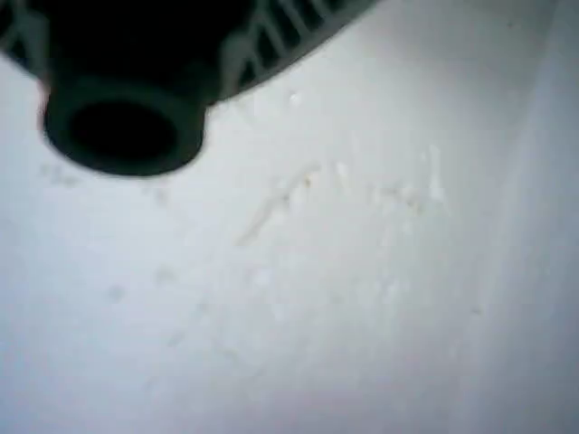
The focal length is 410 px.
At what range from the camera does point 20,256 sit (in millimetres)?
233

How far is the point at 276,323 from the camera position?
0.847ft

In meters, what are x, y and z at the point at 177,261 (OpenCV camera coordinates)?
(-0.073, 0.027, 0.245)

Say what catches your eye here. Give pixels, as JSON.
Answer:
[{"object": "black sleeve", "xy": [123, 136]}]

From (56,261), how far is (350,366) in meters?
0.191

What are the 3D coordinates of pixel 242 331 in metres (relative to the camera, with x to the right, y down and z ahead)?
(-0.036, 0.072, 0.256)

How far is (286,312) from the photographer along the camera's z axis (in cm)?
25.8

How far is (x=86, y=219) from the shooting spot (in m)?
0.234

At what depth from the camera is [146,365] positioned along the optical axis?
252 mm

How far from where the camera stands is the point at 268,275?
25.3 cm

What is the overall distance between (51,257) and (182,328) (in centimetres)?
8.5

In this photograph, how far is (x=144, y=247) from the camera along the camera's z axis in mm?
241

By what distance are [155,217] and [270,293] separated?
83 millimetres

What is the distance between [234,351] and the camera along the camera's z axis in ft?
0.844

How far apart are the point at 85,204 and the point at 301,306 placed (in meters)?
0.141
